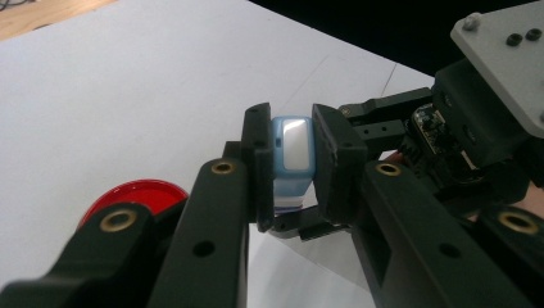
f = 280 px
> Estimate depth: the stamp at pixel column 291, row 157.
approx. 10.5 cm
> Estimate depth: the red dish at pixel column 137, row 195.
approx. 20.4 cm
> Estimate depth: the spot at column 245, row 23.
approx. 42.0 cm
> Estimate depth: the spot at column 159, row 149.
approx. 24.8 cm
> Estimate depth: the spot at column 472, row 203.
approx. 13.4 cm
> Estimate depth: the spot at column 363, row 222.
approx. 8.4 cm
